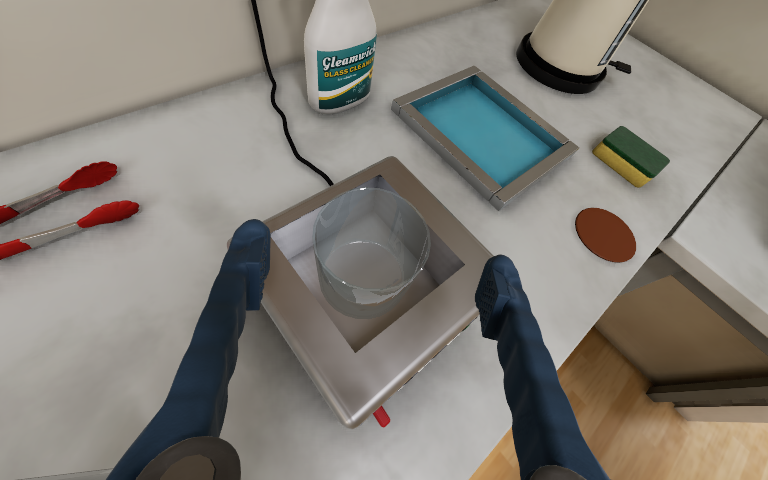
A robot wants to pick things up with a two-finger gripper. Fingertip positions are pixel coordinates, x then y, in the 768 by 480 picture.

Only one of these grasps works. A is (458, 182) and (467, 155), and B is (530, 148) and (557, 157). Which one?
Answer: A

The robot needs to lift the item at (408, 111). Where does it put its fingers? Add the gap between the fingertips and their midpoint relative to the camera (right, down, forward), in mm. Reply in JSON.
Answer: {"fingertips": [[546, 153], [573, 162]], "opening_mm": 46, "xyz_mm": [285, -133, 508]}

